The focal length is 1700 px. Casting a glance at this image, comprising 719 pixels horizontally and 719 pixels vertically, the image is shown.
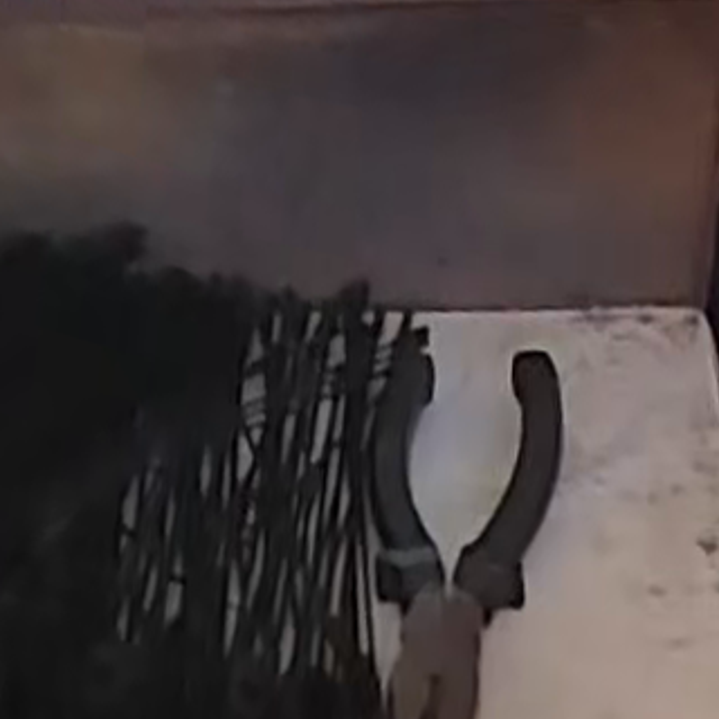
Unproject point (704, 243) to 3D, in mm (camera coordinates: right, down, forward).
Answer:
(121, -41, 596)

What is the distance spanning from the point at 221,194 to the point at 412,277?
2.87 inches

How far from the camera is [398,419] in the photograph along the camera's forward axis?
542mm

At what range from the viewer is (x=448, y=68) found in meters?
0.560

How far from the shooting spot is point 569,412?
54.1cm

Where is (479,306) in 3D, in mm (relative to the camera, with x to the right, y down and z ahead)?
(43, -19, 605)

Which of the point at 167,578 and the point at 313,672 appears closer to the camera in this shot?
the point at 313,672

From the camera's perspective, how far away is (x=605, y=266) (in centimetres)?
60.2

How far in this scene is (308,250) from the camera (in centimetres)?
59.7

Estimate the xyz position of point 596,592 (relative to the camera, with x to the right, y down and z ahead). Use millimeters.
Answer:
(67, 66, 476)

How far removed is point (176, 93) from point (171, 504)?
142mm

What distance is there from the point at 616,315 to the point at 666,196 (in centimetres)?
4.4

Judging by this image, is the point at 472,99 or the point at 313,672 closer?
the point at 313,672

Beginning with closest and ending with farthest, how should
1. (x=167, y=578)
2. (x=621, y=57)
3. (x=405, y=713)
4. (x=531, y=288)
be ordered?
(x=405, y=713) → (x=167, y=578) → (x=621, y=57) → (x=531, y=288)

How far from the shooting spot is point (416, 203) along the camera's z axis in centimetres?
58.6

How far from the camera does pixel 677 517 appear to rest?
1.647 feet

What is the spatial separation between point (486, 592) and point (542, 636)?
19 mm

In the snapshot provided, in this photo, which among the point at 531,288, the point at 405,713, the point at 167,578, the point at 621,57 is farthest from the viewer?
the point at 531,288

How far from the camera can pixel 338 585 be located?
46.1cm

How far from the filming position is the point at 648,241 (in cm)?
59.2

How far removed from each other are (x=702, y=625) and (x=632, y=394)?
0.345 feet

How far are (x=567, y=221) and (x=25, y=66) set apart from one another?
0.189m

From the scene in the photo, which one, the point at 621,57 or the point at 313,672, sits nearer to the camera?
the point at 313,672
